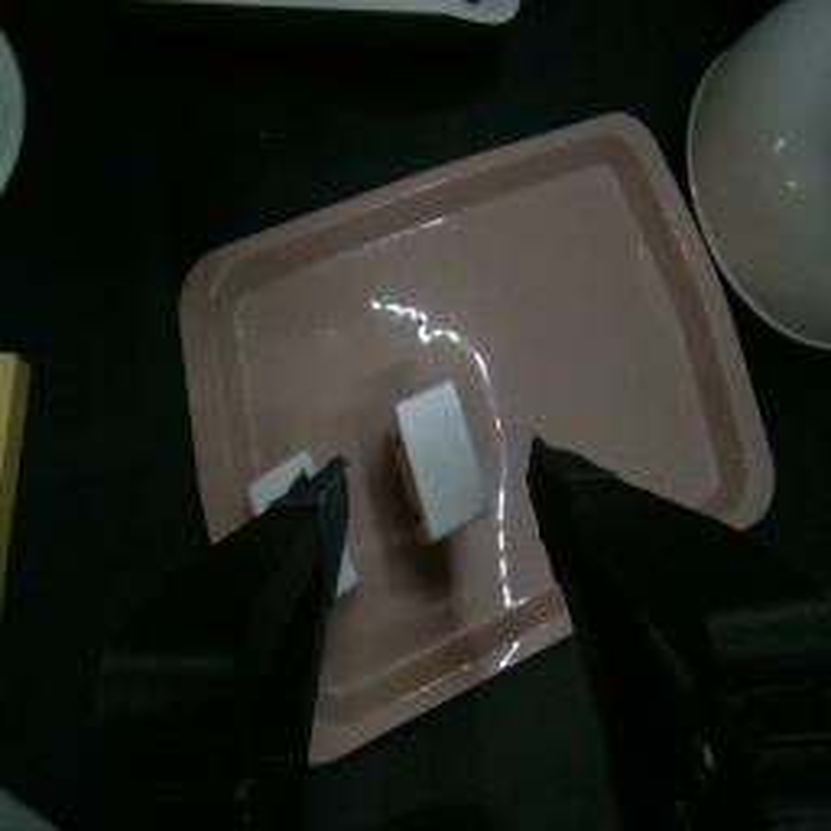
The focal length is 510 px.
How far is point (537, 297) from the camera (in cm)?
22.9
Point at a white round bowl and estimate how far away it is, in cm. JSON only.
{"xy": [761, 118], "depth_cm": 21.3}
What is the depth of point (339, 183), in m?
0.227
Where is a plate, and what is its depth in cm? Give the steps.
Pixel: (566, 290)
Edges: (211, 533), (726, 302)
Apparent size = sqrt((726 - 211)**2 + (533 - 302)**2) = 564 px
True size ~ 23.1 cm
Distance = focal length * true size / apparent size = 510 * 23.1 / 564 = 20.9 cm
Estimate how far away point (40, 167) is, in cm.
21.0
